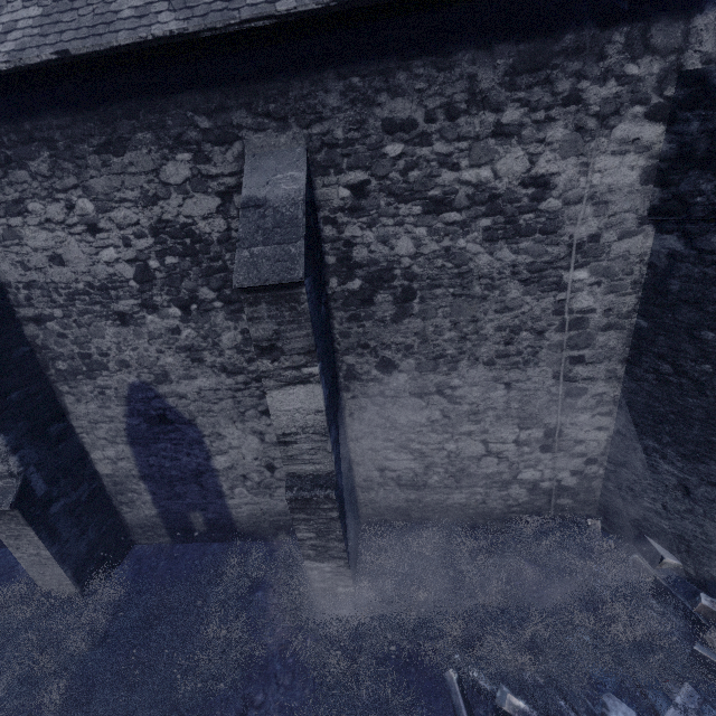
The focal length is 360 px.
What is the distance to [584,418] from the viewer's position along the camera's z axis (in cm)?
498

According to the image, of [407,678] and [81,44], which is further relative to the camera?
[407,678]

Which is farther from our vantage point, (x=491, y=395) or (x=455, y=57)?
(x=491, y=395)

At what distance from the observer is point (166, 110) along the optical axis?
3773mm

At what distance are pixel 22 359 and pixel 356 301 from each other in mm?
4699

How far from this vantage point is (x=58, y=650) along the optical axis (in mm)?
4793

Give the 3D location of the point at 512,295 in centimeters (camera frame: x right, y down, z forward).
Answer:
(188, -75, 434)

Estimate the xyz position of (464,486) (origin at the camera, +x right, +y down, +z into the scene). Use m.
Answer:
(1.68, 2.01, 5.61)

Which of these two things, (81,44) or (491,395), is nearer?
(81,44)

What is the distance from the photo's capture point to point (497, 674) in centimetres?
407

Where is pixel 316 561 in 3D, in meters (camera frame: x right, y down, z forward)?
(-0.56, 2.70, 4.75)

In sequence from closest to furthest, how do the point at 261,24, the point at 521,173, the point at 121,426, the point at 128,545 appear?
1. the point at 261,24
2. the point at 521,173
3. the point at 121,426
4. the point at 128,545

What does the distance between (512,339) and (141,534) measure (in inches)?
283

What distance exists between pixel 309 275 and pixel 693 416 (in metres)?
4.65

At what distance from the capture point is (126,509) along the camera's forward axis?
6328 millimetres

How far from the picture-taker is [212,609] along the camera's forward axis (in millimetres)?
5070

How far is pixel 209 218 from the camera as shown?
4199mm

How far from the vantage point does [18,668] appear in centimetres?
466

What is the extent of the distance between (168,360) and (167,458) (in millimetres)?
1791

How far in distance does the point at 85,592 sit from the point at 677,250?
9.11 metres

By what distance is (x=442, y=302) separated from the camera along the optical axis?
4.43m

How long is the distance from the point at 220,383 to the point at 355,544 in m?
3.11

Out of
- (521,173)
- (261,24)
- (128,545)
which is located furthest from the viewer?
(128,545)
